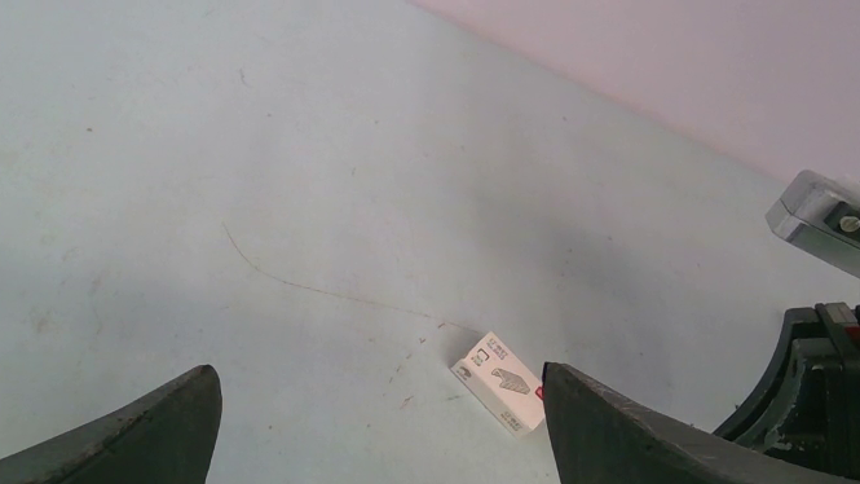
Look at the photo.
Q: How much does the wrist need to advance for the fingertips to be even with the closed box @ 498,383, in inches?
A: Around 3.2 in to go.
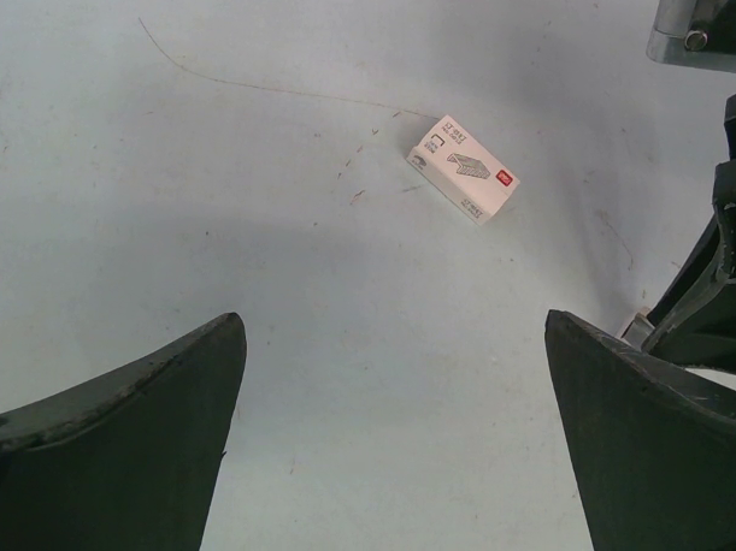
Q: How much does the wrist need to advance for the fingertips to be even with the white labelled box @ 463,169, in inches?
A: Around 5.0 in to go.
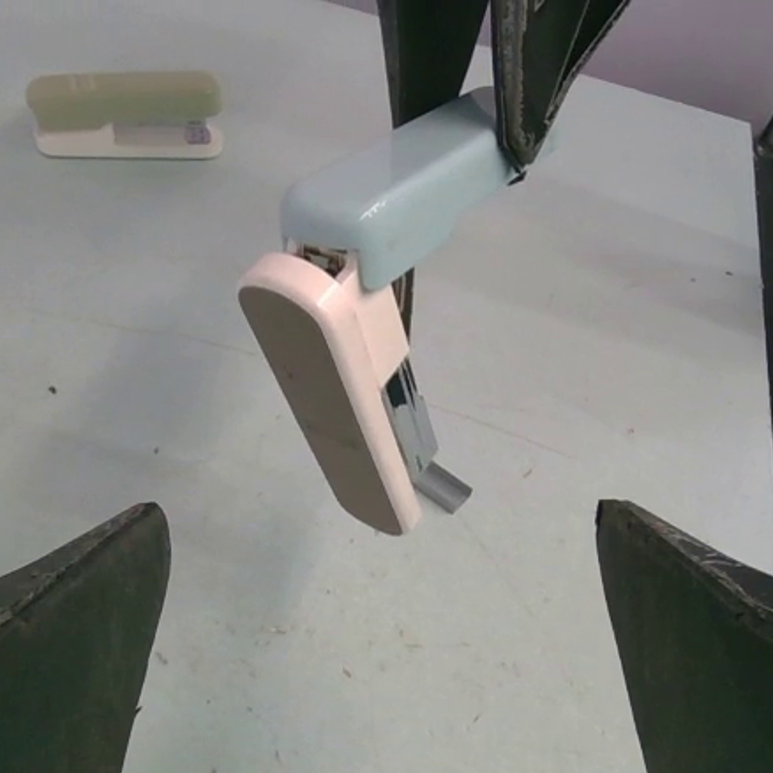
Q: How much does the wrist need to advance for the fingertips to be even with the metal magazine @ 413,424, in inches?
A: Around 2.0 in to go.
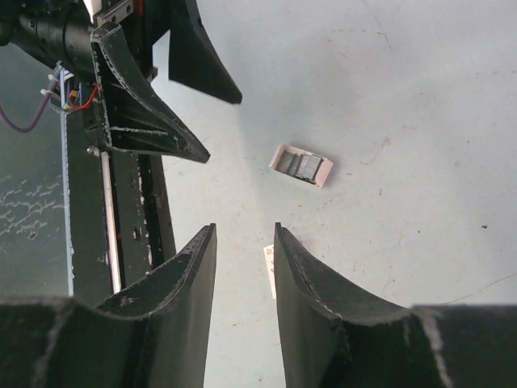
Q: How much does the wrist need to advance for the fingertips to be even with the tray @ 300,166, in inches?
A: Around 7.3 in to go.
